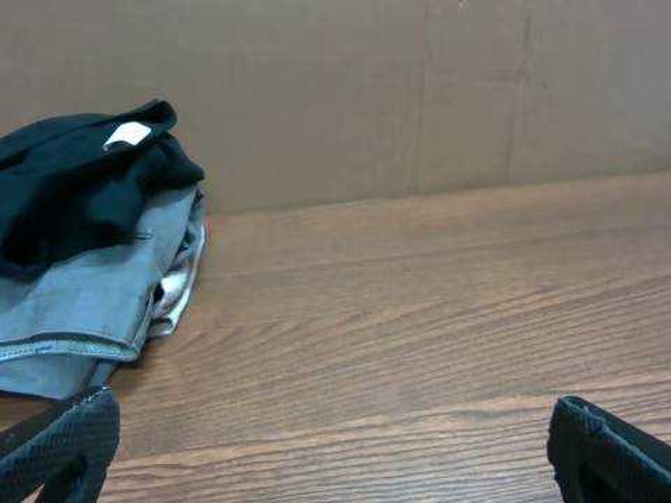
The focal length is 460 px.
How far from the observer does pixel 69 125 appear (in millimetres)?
426

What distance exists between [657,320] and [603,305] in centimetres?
4.3

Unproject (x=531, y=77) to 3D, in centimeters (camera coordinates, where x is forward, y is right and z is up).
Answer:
(61.0, 26.5, 23.5)

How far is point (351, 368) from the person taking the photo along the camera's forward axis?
13.77 inches

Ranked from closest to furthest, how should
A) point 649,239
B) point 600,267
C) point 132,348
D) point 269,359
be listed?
point 132,348
point 269,359
point 600,267
point 649,239

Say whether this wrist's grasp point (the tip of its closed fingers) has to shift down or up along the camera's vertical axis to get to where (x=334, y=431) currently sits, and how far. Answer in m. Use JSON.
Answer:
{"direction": "down", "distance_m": 0.085}

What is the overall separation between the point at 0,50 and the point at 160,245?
307mm

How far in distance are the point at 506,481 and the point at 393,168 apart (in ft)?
1.46

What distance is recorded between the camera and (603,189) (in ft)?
2.12

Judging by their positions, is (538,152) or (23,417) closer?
(23,417)

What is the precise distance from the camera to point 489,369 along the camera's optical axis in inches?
13.52

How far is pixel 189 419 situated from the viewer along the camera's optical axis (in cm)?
31.1

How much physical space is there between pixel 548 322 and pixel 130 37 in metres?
0.51

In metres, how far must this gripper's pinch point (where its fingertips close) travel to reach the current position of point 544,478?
0.23

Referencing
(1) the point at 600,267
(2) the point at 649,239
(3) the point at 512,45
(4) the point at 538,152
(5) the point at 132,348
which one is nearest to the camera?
(5) the point at 132,348

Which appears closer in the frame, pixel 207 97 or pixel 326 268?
pixel 326 268

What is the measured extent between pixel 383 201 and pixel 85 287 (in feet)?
1.34

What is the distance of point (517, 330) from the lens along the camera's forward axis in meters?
0.38

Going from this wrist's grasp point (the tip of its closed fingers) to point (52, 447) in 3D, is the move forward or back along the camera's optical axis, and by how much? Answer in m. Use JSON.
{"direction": "back", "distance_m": 0.021}

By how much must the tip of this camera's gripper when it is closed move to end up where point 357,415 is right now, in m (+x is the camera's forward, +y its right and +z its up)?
(0.215, 0.015, -0.078)

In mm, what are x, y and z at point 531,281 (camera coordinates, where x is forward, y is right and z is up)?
(448, 194, -30)

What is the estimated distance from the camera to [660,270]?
0.46 meters

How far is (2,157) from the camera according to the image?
14.85 inches

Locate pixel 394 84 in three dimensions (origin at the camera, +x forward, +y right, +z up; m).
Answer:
(0.575, 0.075, 0.212)

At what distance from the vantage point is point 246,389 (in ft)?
1.10

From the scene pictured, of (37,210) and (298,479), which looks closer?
(298,479)

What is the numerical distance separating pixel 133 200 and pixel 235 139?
0.24m
